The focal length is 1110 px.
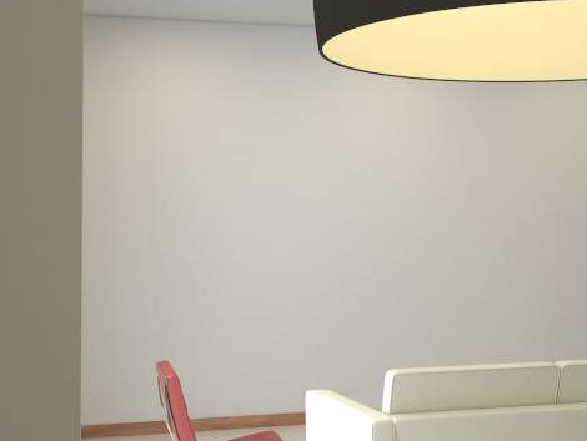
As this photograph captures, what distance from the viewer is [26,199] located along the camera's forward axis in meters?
2.66

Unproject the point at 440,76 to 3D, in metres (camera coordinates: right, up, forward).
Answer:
(0.21, 0.21, 1.59)

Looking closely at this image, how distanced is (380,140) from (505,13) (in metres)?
7.48

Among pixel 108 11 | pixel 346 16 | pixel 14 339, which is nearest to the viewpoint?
pixel 346 16

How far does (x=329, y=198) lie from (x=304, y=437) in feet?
6.31

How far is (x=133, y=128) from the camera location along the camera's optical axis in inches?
337

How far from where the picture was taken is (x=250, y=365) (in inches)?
345

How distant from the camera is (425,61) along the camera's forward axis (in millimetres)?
1587

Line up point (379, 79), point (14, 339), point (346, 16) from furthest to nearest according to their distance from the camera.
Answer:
point (379, 79) > point (14, 339) > point (346, 16)

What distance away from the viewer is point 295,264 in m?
8.88

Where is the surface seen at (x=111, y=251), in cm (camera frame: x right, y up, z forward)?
(-137, -23, 850)

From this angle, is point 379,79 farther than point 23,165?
Yes

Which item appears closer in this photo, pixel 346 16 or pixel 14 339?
pixel 346 16

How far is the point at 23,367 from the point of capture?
2.66m

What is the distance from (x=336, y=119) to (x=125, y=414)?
283cm

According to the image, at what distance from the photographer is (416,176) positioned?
9163 mm

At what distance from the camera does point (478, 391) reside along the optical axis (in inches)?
185

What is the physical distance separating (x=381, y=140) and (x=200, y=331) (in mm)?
2136

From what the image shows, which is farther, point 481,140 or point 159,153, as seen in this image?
point 481,140

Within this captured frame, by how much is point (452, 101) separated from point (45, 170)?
692cm

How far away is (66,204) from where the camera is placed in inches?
106

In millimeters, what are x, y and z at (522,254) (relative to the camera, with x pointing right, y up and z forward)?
(1962, -288, 9402)

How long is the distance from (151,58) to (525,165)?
330cm
